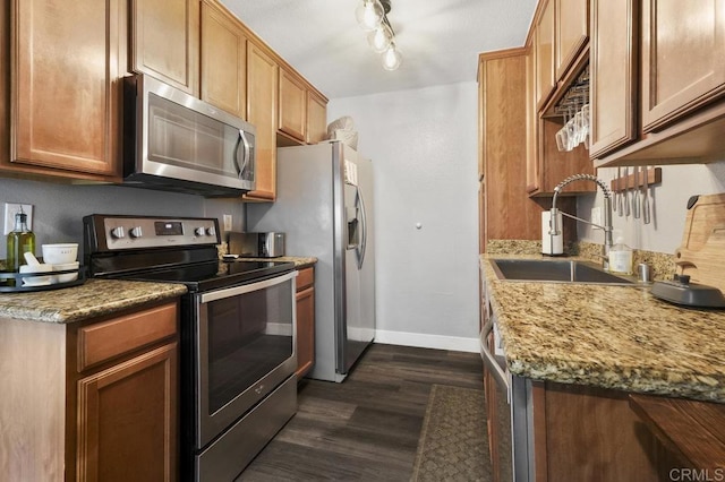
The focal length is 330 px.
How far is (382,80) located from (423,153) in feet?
2.37

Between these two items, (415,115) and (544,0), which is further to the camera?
(415,115)

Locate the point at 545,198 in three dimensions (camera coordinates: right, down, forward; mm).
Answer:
(1251, -291, 2291)

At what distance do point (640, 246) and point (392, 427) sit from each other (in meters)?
1.51

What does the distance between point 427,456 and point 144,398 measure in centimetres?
127

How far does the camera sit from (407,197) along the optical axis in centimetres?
315

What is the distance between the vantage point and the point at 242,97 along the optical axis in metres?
2.11

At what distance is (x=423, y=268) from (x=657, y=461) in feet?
8.52

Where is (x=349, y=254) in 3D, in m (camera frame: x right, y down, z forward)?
(-0.10, 0.10, 2.53)

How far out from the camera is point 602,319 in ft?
2.42

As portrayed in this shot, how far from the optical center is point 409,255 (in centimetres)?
315

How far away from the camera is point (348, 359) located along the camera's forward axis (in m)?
2.50

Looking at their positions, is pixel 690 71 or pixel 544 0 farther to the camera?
pixel 544 0

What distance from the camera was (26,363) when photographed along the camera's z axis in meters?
1.00

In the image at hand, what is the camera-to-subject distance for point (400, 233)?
125 inches

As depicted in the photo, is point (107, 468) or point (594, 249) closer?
point (107, 468)

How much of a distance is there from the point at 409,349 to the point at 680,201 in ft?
7.56

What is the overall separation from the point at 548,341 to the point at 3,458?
63.3 inches

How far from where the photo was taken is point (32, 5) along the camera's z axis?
1119 mm

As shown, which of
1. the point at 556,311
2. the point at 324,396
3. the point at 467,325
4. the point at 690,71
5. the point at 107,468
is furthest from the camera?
the point at 467,325

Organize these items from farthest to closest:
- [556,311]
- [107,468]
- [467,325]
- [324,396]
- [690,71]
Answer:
[467,325] → [324,396] → [107,468] → [556,311] → [690,71]

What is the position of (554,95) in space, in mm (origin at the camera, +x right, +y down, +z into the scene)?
(906, -687, 1581)

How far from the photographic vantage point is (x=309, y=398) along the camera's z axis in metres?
2.19
